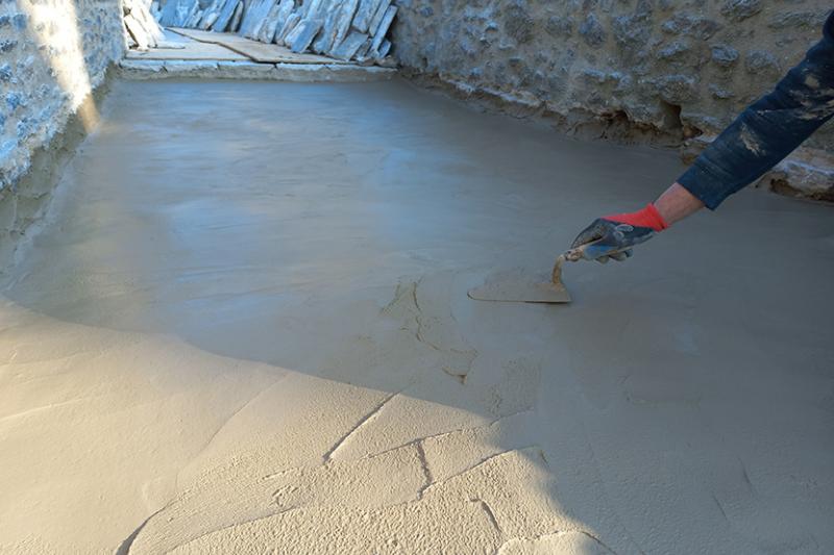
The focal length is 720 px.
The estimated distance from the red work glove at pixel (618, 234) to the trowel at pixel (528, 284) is 0.25m.
